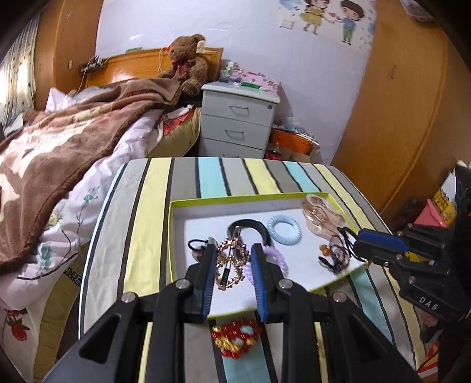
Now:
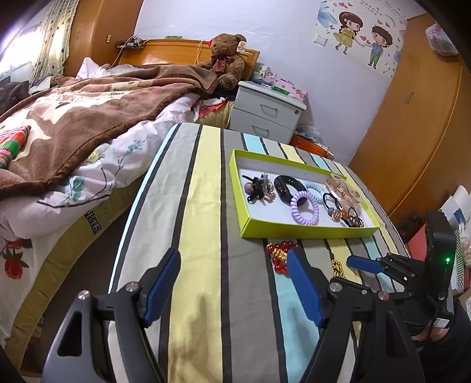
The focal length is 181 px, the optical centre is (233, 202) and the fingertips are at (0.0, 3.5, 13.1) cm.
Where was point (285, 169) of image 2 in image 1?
[245, 206]
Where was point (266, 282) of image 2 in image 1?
[213, 368]
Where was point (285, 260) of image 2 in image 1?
[232, 347]
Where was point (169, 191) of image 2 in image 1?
[108, 272]
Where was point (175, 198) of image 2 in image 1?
[113, 281]
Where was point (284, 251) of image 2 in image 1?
[233, 334]
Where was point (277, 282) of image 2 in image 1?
[226, 366]
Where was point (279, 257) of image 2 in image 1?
[225, 348]
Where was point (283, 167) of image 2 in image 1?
[242, 205]
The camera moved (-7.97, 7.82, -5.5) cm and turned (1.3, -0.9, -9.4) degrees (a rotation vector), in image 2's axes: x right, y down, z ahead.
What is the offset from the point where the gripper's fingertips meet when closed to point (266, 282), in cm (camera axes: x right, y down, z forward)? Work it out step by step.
Same point in image 1: (213, 368)
Lens distortion: too large to triangulate
Depth by eye ≈ 17.5 cm
Right of the camera ≈ 3.5 cm
Down from the camera ≈ 8.4 cm
From the fingertips = (right, down, depth) - fingertips = (3.5, 8.4, 17.5) - (0.0, 3.5, 13.1) = (3.5, 4.9, 4.4) cm
Between the fingers? no
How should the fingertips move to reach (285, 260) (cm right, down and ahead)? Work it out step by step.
Same point in image 1: (232, 347)
Lens distortion: too large to triangulate
Depth by eye ≈ 18.4 cm
Right of the camera ≈ 5.7 cm
Down from the camera ≈ 6.3 cm
From the fingertips = (right, down, depth) - fingertips = (5.7, 6.3, 18.4) - (0.0, 3.5, 13.1) = (5.7, 2.8, 5.3) cm
Between the fingers? no
